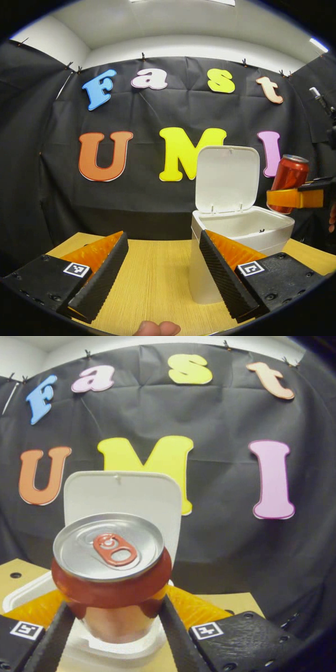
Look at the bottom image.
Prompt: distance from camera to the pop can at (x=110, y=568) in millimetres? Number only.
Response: 73

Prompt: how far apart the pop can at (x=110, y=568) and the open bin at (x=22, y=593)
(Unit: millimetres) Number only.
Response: 208

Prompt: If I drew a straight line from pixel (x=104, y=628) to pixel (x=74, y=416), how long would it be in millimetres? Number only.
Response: 840

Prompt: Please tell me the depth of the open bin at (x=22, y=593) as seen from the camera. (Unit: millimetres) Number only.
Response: 150

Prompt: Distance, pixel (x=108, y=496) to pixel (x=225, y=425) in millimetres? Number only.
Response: 524

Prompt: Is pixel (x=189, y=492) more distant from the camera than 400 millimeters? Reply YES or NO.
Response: YES

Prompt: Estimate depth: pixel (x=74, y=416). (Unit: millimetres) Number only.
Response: 621

